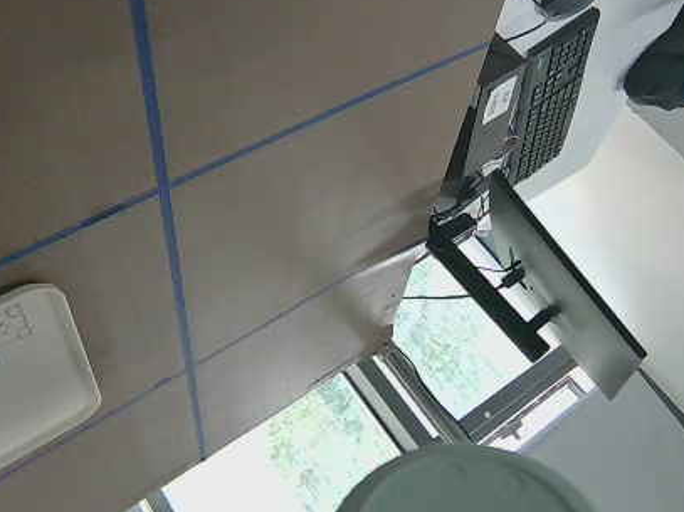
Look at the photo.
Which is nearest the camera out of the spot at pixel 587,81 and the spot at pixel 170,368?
spot at pixel 170,368
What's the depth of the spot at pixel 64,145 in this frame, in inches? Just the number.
23.0
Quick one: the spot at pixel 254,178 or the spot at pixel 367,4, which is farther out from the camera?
spot at pixel 254,178
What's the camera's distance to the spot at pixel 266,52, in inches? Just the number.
25.2
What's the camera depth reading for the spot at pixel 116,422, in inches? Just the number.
40.4
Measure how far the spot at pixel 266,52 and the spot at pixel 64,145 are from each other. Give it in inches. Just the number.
6.9
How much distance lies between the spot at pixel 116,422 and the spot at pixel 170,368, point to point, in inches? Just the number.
4.1
